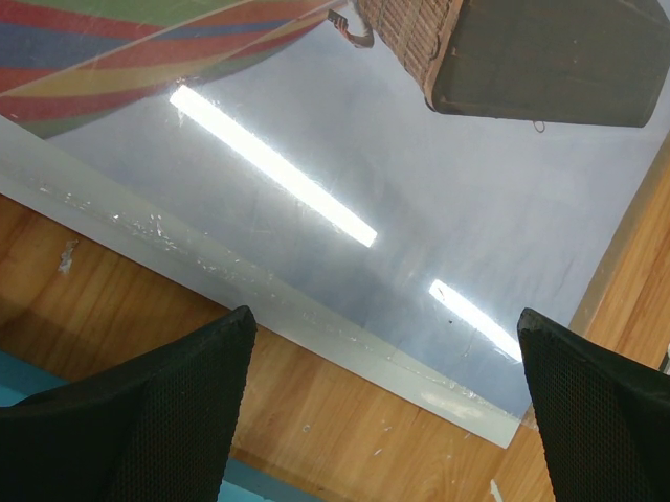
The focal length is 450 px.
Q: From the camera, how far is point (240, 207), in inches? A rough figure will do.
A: ~6 in
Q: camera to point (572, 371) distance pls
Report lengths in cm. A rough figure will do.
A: ~10 cm
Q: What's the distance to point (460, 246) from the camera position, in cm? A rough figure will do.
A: ~19 cm
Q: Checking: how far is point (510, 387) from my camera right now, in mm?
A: ~225 mm
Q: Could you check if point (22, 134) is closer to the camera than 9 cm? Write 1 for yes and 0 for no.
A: 0
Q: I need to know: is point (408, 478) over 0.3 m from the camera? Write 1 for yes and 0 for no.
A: 0
